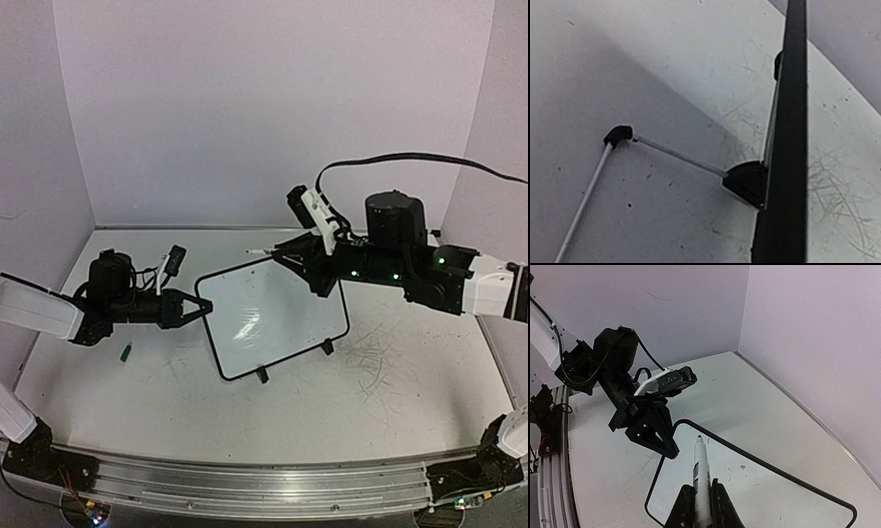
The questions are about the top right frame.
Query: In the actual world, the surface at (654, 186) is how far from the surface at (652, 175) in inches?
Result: 0.4 inches.
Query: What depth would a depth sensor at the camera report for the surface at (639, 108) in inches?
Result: 14.1 inches.
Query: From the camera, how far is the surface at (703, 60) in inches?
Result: 18.5 inches.
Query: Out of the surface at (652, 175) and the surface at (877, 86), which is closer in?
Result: The surface at (652, 175).
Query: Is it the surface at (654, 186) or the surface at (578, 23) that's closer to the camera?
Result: The surface at (654, 186).
